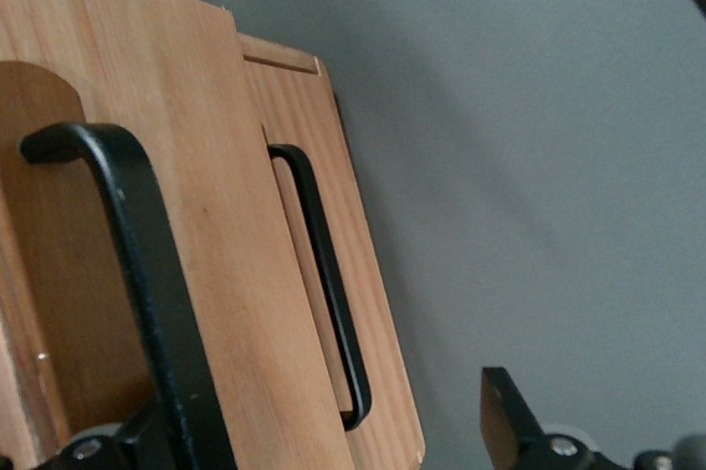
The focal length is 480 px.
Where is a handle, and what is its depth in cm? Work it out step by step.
Position in the image: (300, 164)
Edges: (286, 144), (361, 419)
Size in the image = √((361 − 286)² + (419 − 144)²) = 285 px
Physical size ≈ 16.2 cm
Distance from the camera = focal length × physical size ÷ size in the image = 480 × 16.2 ÷ 285 = 27.3 cm
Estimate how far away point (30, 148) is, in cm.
12.3
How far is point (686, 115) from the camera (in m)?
0.294
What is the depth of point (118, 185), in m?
0.105
